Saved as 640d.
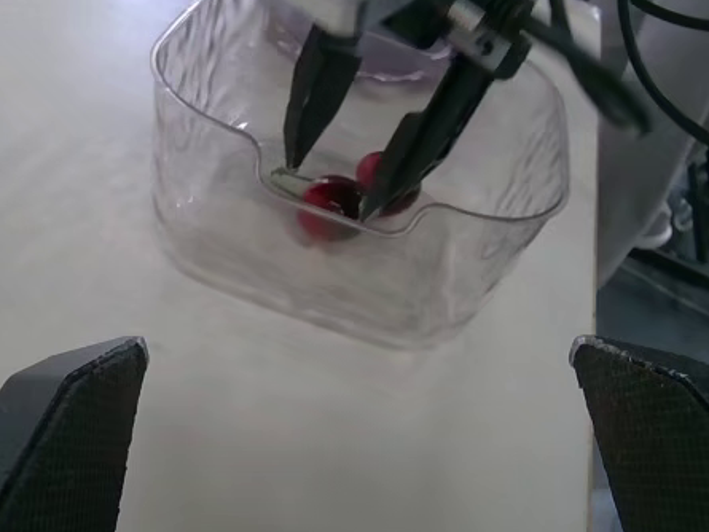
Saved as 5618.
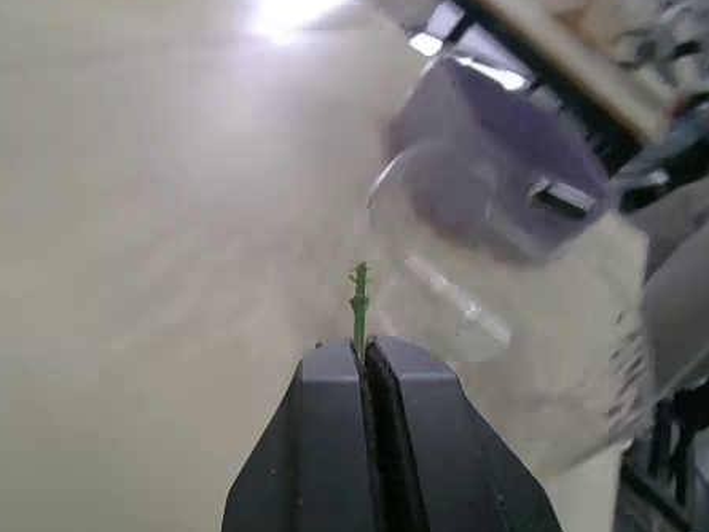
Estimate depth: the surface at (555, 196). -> Approx. 17.0 inches
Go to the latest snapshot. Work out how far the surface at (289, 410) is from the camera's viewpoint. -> Approx. 3.1 inches
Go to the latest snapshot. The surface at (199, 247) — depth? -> Approx. 11.7 inches
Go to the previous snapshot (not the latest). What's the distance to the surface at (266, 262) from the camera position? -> Approx. 10.4 inches
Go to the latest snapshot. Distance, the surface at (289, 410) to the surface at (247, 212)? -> Approx. 10.6 inches
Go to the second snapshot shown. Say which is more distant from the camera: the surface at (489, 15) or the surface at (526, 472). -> The surface at (489, 15)
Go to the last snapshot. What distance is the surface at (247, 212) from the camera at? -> Approx. 13.3 inches
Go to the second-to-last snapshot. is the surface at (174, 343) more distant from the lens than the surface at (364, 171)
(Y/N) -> N
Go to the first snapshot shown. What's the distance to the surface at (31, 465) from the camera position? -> Approx. 2.3 inches
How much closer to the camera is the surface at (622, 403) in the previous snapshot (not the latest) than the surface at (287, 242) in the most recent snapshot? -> 9.9 inches
